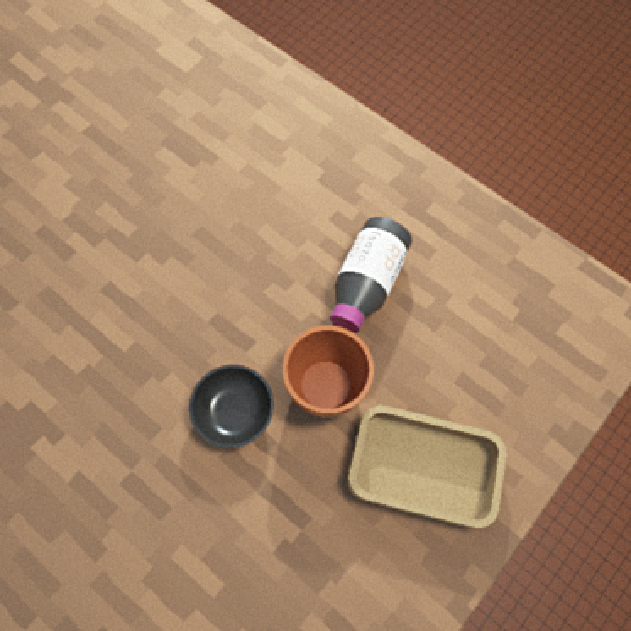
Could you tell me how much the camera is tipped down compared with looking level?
67°
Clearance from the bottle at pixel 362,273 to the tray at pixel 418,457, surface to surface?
72 mm
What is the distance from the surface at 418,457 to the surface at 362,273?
174 mm
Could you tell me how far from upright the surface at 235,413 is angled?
90°
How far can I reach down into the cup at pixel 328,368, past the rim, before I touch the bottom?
53 mm
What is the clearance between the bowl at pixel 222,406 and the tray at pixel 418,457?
77 mm
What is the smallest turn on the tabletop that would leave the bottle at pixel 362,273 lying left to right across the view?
65°
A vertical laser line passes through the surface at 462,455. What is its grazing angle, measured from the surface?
90°
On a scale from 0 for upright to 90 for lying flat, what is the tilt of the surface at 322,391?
90°
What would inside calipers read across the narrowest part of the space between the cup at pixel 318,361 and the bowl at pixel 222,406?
15 mm
